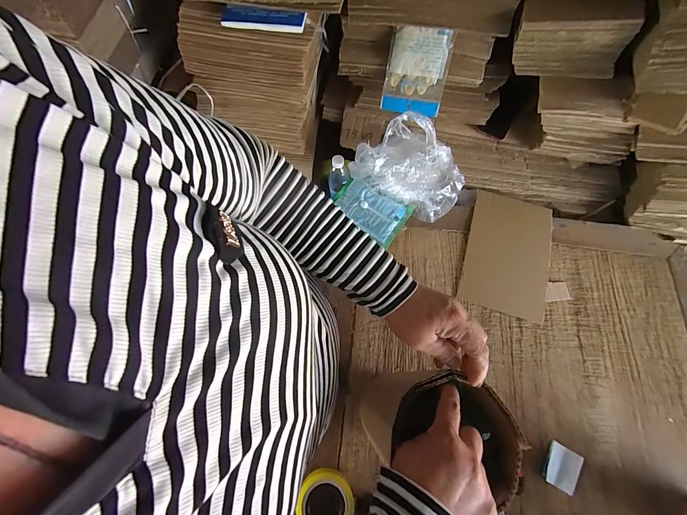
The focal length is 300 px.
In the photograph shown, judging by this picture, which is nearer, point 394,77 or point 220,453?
point 220,453

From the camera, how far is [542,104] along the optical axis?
2.248ft

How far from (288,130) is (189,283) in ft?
2.24

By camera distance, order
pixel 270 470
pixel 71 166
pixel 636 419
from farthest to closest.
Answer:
pixel 636 419 > pixel 270 470 > pixel 71 166

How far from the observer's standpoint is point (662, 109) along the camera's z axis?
0.64m

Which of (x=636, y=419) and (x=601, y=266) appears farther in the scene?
(x=601, y=266)

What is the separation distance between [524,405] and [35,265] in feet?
2.72

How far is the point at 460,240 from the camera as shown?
31.50 inches

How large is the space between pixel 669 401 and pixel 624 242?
0.40m

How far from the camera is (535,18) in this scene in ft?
1.97

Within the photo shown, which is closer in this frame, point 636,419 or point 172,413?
point 172,413

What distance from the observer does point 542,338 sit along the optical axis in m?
0.72

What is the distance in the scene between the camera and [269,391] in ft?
0.64

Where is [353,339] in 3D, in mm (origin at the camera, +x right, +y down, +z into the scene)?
(24, 193, 705)

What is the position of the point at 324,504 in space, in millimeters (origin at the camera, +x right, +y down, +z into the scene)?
(-35, 454, 550)

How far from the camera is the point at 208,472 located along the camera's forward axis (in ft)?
0.53

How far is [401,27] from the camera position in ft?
2.12

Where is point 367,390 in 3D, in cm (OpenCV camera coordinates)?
(5.2, 29.3, 66.1)

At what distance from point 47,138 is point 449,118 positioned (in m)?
0.83

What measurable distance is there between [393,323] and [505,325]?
54.2 cm

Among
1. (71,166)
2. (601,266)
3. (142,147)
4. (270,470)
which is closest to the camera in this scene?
(71,166)

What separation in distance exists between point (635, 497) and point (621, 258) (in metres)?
0.54

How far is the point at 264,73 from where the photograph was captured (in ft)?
2.20
